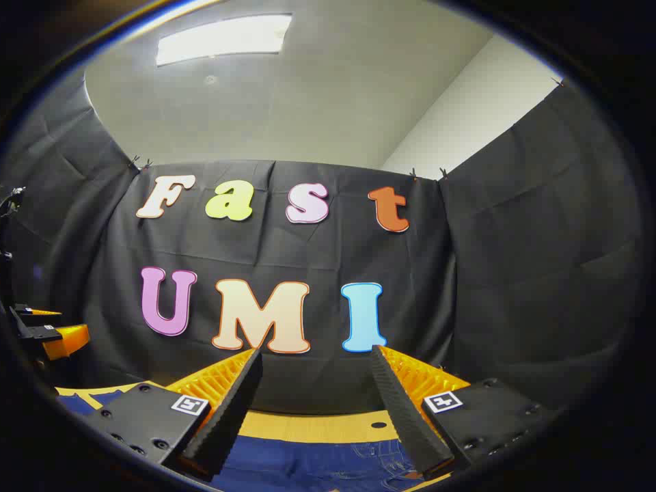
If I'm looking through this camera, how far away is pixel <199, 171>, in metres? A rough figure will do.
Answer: 1.14
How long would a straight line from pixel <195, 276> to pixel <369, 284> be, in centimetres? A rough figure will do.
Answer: 75
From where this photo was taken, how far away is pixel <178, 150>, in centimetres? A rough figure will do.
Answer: 250
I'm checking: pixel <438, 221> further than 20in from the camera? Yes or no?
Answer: yes
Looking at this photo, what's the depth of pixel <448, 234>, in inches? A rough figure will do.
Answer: 42
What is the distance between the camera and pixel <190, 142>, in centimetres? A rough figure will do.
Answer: 240
